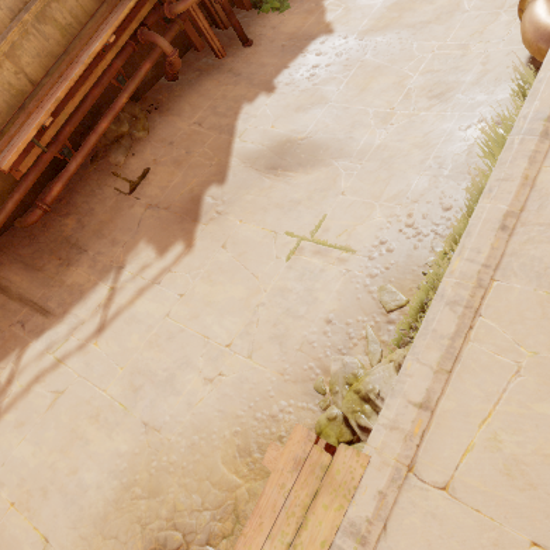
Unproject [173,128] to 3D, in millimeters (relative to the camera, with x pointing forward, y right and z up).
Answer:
(7780, -1729, 2497)

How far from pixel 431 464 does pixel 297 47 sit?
7.51m

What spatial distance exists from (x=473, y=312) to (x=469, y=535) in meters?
1.52

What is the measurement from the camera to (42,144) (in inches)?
268

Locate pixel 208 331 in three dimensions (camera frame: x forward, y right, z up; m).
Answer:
(5.41, -0.79, -0.68)

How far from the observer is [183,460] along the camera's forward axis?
447cm

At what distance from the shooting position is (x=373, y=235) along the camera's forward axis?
209 inches

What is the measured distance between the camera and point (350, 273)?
5.10 m

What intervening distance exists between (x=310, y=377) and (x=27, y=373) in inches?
146

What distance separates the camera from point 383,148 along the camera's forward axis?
6.18 metres

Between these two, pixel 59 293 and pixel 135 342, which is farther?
pixel 59 293

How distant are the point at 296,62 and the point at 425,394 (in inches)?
261

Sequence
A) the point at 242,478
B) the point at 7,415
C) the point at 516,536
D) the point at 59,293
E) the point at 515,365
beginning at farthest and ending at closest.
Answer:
the point at 59,293 > the point at 7,415 > the point at 242,478 > the point at 515,365 > the point at 516,536

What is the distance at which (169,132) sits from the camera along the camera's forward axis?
7736 mm

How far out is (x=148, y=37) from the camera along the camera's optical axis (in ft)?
24.7

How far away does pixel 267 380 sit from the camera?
4.71 metres

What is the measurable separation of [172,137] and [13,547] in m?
6.05

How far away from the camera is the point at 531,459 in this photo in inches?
112

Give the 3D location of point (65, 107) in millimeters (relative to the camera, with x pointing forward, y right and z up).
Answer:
(6922, -3175, 2532)

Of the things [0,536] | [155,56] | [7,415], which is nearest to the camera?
[0,536]

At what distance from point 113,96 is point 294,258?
4.70 metres

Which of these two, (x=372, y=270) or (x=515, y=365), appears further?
(x=372, y=270)
